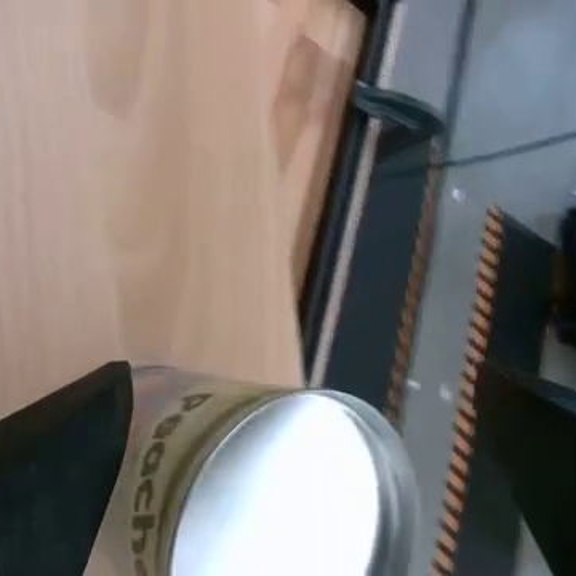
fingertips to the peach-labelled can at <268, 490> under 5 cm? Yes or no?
Yes.
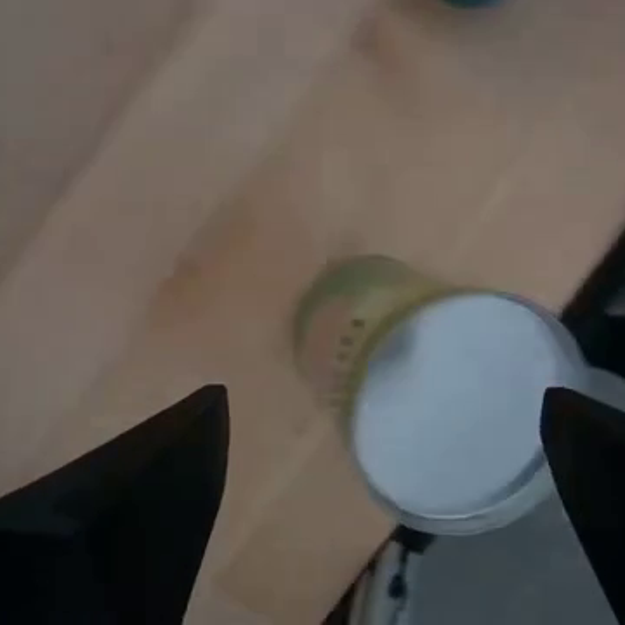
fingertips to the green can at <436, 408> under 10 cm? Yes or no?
Yes.
